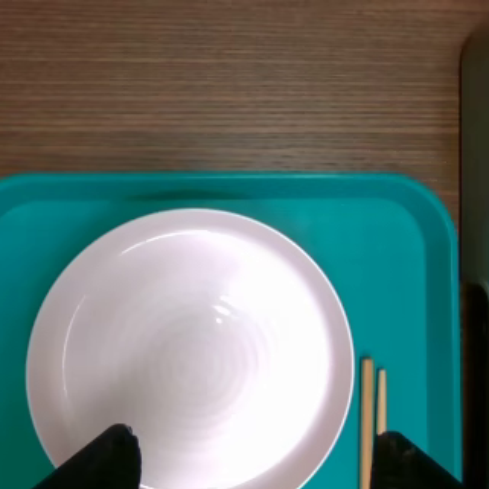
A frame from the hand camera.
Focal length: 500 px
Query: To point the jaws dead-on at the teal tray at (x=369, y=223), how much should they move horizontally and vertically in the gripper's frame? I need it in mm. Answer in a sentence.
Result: To line the gripper up with the teal tray at (x=369, y=223) in its own frame, it should move 72 mm right and 38 mm down.
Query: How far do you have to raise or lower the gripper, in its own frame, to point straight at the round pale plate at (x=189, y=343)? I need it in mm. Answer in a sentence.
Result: The gripper's vertical error to the round pale plate at (x=189, y=343), expressed in its own frame, is 95 mm down.
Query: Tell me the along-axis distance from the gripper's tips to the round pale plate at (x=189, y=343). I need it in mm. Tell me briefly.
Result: 178 mm more.
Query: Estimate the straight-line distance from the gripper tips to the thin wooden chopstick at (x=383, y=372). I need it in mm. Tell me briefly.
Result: About 238 mm from the thin wooden chopstick at (x=383, y=372).
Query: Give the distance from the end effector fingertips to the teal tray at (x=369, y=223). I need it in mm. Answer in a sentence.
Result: The teal tray at (x=369, y=223) is 243 mm away.
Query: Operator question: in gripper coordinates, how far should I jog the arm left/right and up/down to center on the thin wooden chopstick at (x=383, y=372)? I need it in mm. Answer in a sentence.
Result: In the gripper frame, pointing the fingers straight at the thin wooden chopstick at (x=383, y=372) calls for a shift of 81 mm right and 123 mm down.
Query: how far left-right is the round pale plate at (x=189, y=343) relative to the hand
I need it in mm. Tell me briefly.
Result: Should be 40 mm left.
